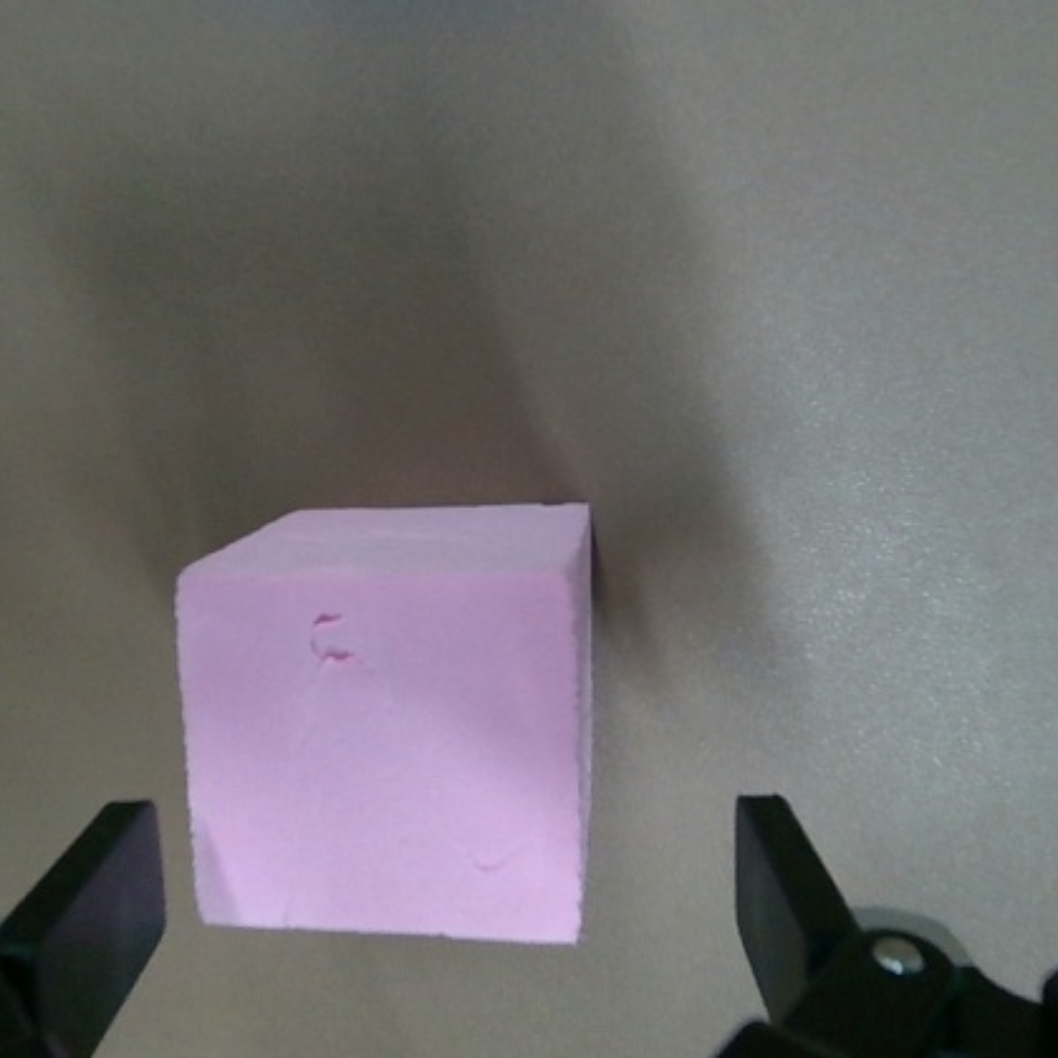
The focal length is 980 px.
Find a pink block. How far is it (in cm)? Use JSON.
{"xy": [385, 665], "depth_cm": 14.3}
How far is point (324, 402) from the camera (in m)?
0.205
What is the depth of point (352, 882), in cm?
14.6
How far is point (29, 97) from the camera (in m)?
0.205
